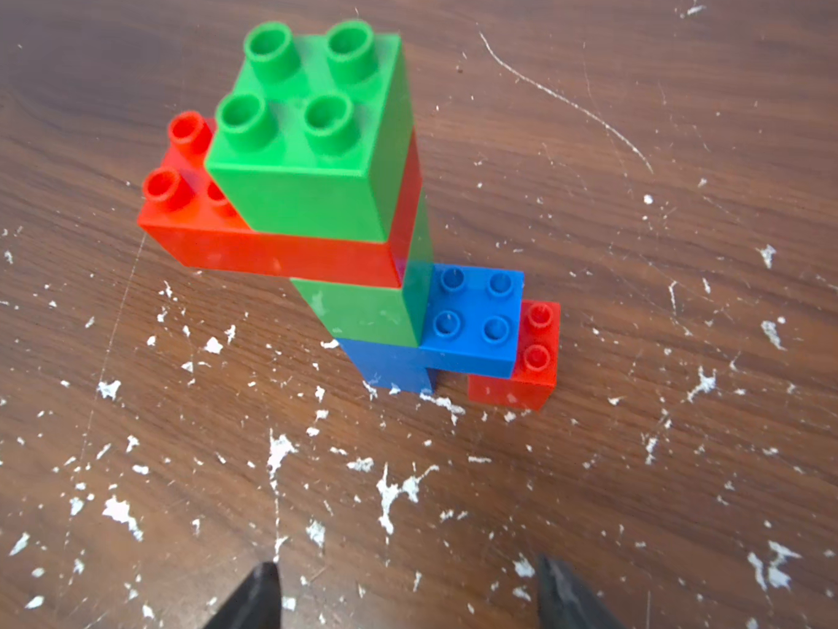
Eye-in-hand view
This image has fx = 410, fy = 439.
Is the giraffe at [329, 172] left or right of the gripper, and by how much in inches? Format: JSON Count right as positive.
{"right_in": -0.5}
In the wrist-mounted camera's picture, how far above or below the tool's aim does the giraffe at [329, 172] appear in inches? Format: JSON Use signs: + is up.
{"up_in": 3.2}
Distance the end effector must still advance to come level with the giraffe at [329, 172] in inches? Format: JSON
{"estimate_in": 0.6}
